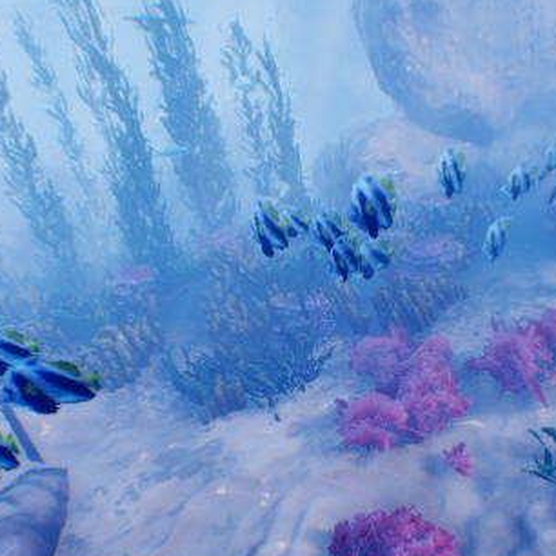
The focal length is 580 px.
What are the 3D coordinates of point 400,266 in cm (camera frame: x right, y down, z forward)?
(254, -18, 1185)

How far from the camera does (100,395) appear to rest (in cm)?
1083

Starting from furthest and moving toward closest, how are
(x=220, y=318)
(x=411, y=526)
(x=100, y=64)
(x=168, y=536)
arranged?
(x=100, y=64) > (x=220, y=318) > (x=168, y=536) > (x=411, y=526)

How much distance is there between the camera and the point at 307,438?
7.92m

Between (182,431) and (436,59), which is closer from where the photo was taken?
(182,431)

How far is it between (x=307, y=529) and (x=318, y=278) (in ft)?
24.2

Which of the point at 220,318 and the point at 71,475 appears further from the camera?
the point at 220,318

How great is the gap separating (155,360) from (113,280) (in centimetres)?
245

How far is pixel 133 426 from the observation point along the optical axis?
978cm

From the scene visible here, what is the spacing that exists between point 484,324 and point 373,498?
4.15m

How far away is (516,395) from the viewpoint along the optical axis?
7411mm

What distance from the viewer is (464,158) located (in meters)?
15.2

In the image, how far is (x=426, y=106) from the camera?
52.0 feet

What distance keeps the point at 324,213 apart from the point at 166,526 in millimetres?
4156

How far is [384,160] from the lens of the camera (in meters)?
15.6

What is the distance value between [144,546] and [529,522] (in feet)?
14.1

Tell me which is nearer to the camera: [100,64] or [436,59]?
[100,64]

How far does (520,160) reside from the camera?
1430 cm

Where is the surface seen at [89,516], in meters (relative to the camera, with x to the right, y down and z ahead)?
(-2.38, 3.07, 7.27)

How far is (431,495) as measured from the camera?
20.3ft

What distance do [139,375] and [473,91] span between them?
36.3 feet

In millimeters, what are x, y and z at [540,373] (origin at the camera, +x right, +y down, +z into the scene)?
(3632, 1325, 7594)

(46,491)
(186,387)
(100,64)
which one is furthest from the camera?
(100,64)
